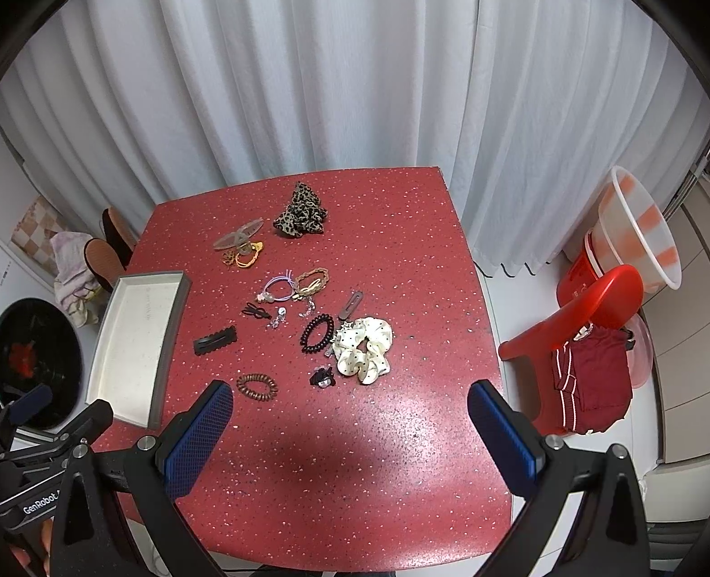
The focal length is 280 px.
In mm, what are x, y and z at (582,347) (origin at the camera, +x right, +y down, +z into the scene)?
(626, 149, 563)

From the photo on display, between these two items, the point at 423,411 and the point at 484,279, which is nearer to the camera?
the point at 423,411

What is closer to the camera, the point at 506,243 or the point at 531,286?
the point at 506,243

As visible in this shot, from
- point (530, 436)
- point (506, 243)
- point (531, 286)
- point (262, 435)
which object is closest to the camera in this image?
point (530, 436)

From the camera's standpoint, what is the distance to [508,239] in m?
0.877

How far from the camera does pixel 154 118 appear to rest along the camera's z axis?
0.436 meters

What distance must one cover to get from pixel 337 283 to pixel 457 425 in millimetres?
274

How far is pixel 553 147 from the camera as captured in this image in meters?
0.521

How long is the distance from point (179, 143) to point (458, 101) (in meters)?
0.672

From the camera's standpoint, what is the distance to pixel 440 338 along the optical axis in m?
0.385

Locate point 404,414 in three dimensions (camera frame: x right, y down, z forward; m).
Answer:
(0.064, 0.162, 0.332)

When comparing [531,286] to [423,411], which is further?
[531,286]

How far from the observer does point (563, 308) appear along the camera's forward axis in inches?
22.49

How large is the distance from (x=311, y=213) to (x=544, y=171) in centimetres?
64.6

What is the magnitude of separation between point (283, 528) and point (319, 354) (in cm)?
25.6

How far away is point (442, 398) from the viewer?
0.340 meters

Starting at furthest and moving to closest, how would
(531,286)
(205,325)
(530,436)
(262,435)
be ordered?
1. (531,286)
2. (205,325)
3. (262,435)
4. (530,436)

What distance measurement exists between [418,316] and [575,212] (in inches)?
30.31

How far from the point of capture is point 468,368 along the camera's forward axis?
1.179 ft

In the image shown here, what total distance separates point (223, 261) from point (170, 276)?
0.360 ft

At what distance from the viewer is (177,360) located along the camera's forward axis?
0.379 metres

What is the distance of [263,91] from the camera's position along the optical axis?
448mm

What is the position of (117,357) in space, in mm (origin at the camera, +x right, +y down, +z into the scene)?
(-455, 125, 377)
